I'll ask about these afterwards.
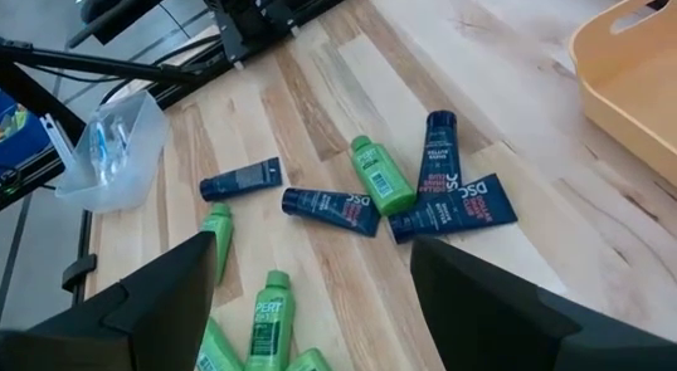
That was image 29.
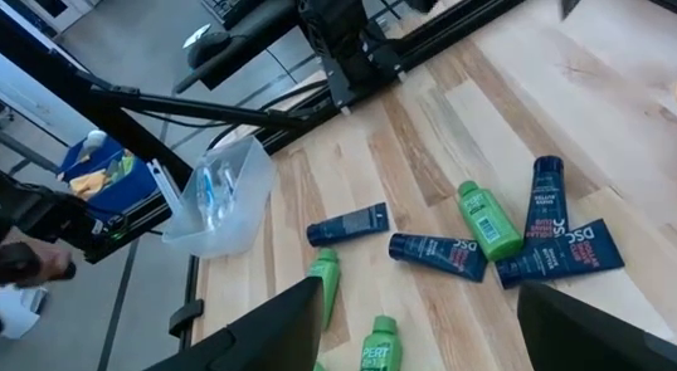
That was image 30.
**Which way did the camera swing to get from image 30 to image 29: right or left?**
right

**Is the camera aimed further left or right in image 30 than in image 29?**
left

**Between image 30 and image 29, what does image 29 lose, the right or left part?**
left

